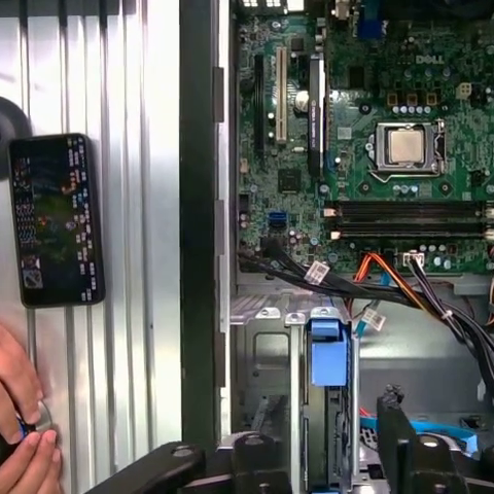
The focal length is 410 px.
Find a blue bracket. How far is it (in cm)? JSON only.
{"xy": [330, 342], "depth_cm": 24.6}
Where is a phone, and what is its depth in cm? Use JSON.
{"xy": [51, 167], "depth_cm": 38.8}
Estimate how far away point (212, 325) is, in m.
0.229
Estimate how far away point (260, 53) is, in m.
0.380
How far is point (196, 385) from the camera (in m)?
0.229
